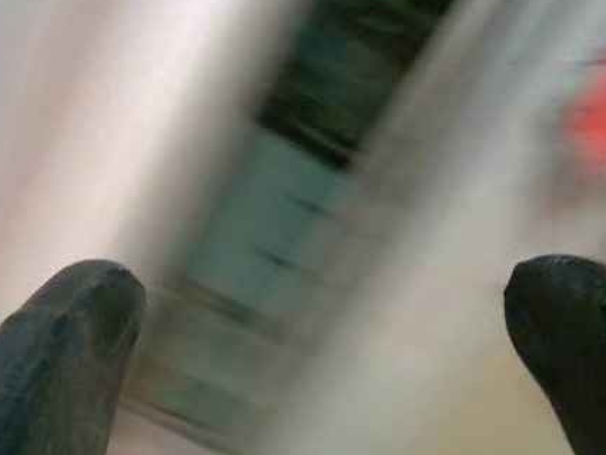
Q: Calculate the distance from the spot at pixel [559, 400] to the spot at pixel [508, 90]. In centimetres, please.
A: ~90.3 centimetres
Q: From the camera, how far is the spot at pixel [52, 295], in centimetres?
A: ~7.6 centimetres
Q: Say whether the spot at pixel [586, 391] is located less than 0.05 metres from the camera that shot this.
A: No
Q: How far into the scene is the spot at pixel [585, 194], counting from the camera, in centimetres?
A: ~89.7 centimetres
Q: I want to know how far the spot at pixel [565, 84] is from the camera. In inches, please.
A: ~35.1 inches
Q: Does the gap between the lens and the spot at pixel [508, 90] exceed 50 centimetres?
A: Yes
